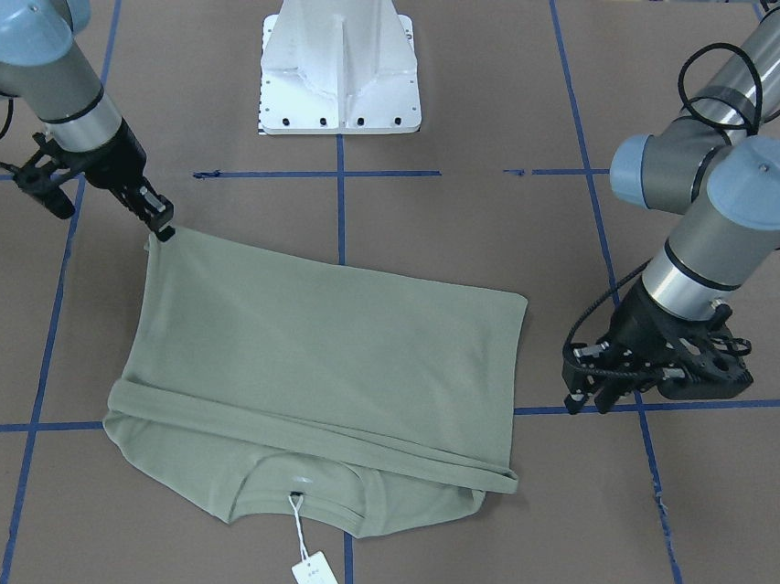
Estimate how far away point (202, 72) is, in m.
1.07
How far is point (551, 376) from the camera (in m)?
0.87
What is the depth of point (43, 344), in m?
0.86
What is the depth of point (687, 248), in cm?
97.2
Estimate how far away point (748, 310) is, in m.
0.93
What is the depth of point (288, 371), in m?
0.85
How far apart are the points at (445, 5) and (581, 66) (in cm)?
27.4
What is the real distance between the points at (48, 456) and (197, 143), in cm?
52.6
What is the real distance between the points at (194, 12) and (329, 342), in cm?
69.4
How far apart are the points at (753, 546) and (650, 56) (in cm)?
84.0
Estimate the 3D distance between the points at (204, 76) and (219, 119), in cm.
10.0
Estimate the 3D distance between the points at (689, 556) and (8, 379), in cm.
90.2
